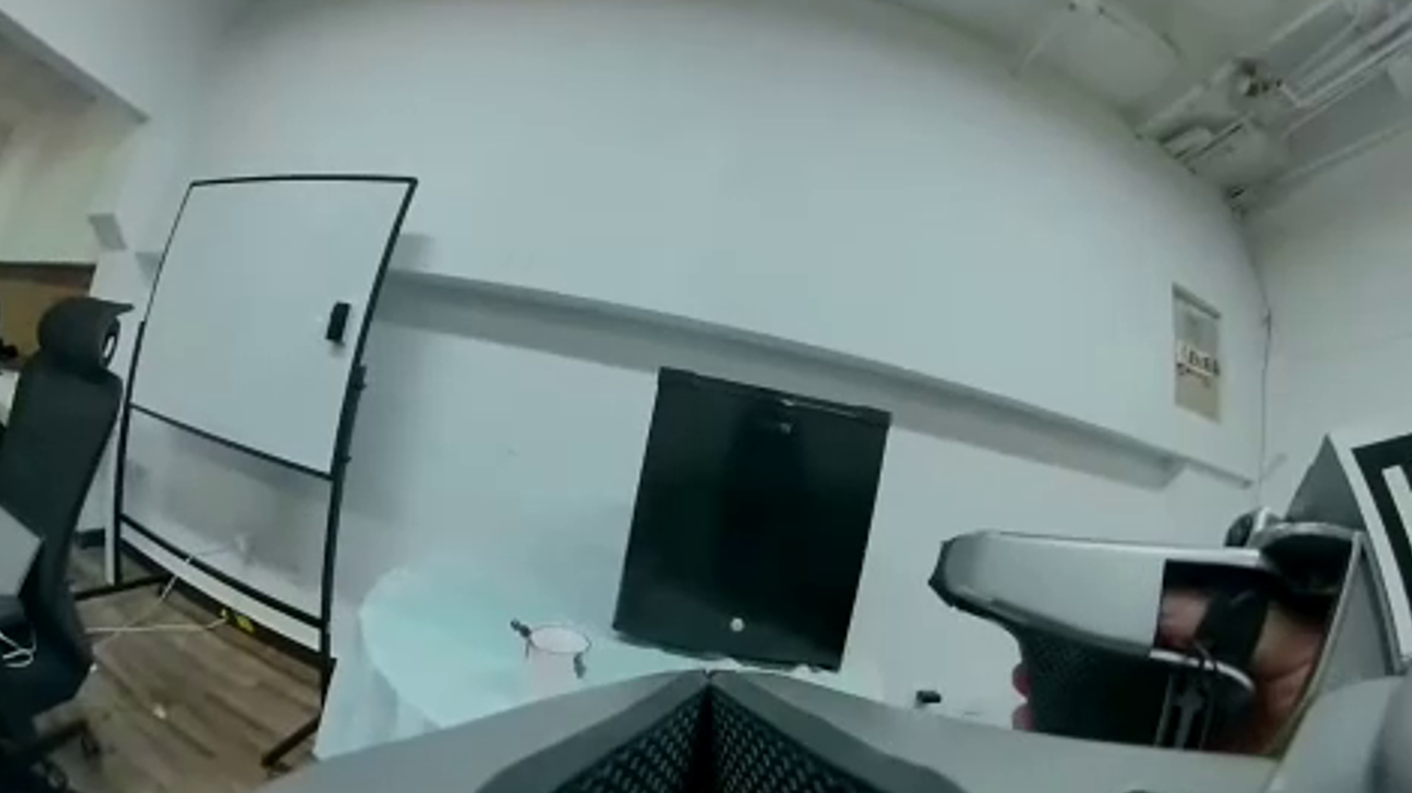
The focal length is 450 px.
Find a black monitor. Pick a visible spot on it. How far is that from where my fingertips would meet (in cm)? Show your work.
Where the fingertips would meet: pixel (743, 652), depth ~ 11.0 cm
Black monitor: pixel (746, 515), depth ~ 72.4 cm
Ahead = object depth - fingertip depth = 72.4 - 11.0 = 61.4 cm
Right of the fingertips ~ 4.6 cm
Down from the fingertips ~ 6.1 cm
Total distance = sqrt(ahead**2 + right**2 + down**2) = sqrt(61.4**2 + 4.6**2 + 6.1**2) = 61.9 cm
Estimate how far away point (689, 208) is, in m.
1.243
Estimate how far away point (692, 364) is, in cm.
137.9
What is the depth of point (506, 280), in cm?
120.3
